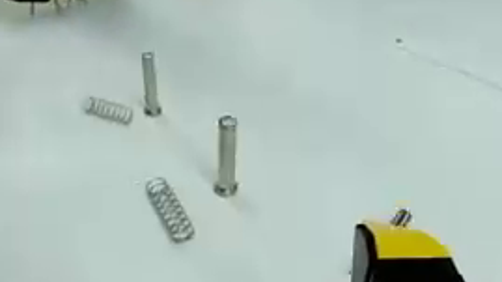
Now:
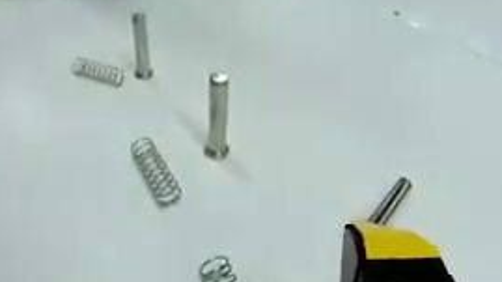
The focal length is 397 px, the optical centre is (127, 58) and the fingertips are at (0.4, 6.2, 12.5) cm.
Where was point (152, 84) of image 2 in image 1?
[160, 121]
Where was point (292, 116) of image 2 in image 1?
[297, 152]
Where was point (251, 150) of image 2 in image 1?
[258, 186]
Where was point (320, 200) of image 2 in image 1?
[322, 233]
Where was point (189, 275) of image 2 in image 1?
out of view
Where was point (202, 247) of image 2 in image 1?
out of view
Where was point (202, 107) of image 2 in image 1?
[211, 146]
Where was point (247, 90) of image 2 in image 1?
[251, 126]
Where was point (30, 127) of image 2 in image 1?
[44, 167]
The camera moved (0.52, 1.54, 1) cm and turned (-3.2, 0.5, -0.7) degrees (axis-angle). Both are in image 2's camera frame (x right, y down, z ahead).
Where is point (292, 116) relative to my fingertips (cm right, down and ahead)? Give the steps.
Same point in image 1: (297, 152)
Lens distortion: too large to triangulate
Estimated depth ≈ 28.1 cm
Right of the camera ≈ 12.5 cm
Down from the camera ≈ 4.4 cm
Offset = (right, down, depth) - fingertips = (12.5, 4.4, 28.1) - (0.4, 6.2, 12.5) = (12.1, -1.8, 15.6) cm
Between the fingers? no
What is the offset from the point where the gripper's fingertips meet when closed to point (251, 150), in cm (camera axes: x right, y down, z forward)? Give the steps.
Same point in image 1: (258, 186)
Lens distortion: too large to triangulate
Estimated depth ≈ 25.5 cm
Right of the camera ≈ 8.4 cm
Down from the camera ≈ 6.2 cm
Offset = (right, down, depth) - fingertips = (8.4, 6.2, 25.5) - (0.4, 6.2, 12.5) = (8.0, 0.0, 13.0) cm
Between the fingers? no
